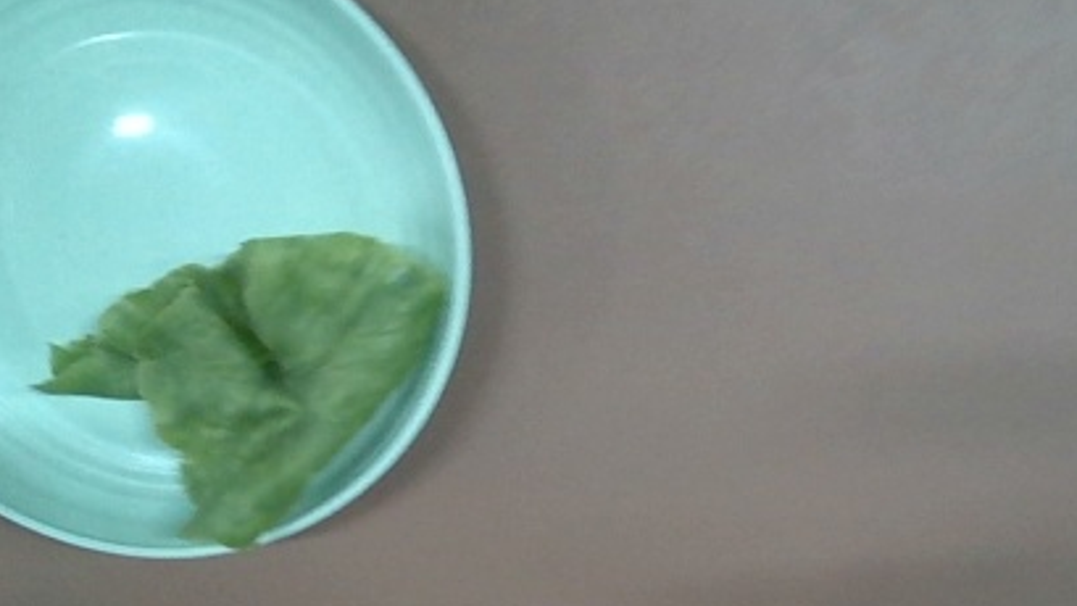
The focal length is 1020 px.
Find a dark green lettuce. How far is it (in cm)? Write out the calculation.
Position in the image: (259, 359)
Edges: (178, 269), (350, 441)
Size in the image = sqrt((350 - 178)^2 + (441 - 269)^2) = 243 px
Physical size: about 7.6 cm
Depth = focal length * physical size / size in the image = 1020 * 7.6 / 243 = 31.9 cm
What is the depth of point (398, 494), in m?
0.356
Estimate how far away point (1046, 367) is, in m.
0.364
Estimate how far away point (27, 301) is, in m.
0.328
